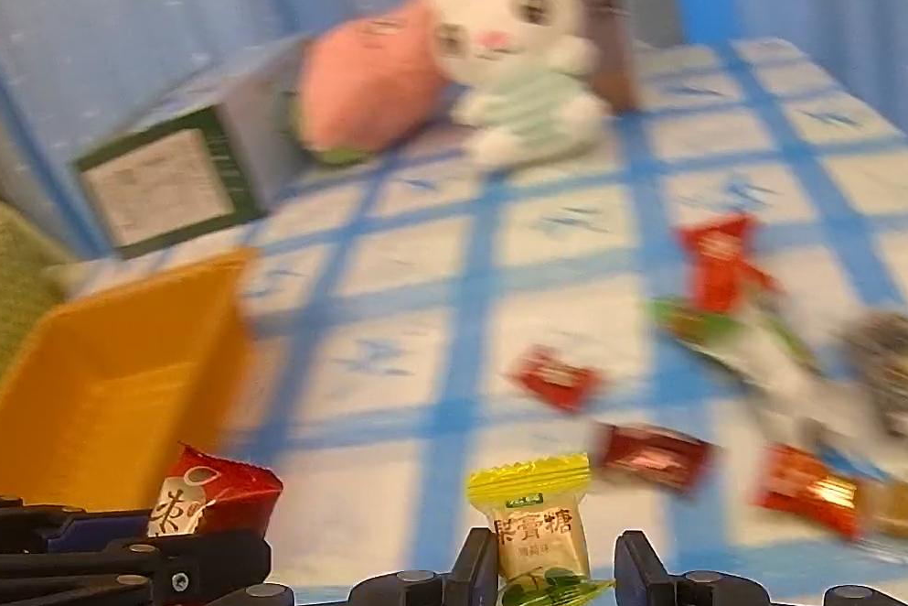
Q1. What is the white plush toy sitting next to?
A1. The white plush toy is next to a pink plush that looks like a fruit.

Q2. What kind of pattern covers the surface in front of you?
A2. Blue and white checks

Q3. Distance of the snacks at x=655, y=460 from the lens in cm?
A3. about 29.7 centimeters

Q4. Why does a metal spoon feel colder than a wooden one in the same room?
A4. Metal conducts heat away from your hand faster than wood does.

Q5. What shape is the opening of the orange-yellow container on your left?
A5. The container's opening is roughly rectangular.

